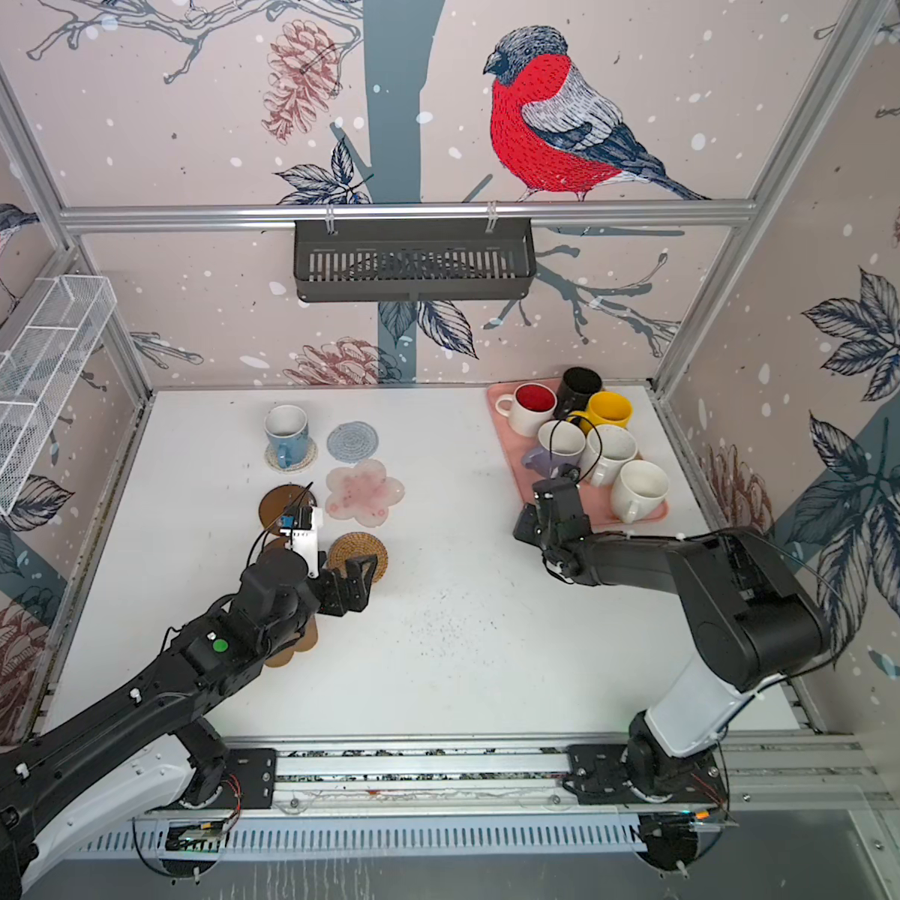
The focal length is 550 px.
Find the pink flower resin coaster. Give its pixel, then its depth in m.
(363, 492), 1.052 m
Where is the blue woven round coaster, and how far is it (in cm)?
(353, 441), 112.6 cm
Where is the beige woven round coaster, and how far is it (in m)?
(313, 452), 1.118 m
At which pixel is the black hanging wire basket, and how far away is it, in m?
(336, 262), 1.085 m
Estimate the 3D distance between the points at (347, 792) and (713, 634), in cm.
52.0
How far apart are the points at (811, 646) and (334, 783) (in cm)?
59.3
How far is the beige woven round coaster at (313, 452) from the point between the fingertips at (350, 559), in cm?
36.6
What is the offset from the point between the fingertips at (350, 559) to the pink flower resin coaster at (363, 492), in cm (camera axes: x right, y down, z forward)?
1.3, -6.9, 25.8
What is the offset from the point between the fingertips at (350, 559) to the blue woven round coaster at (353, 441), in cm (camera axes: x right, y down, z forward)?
-0.8, -16.7, 33.2
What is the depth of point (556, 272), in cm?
106.4
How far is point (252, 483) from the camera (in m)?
1.075
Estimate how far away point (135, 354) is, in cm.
120.8
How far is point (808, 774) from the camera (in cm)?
75.8
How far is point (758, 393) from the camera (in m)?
0.948
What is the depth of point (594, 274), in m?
1.070
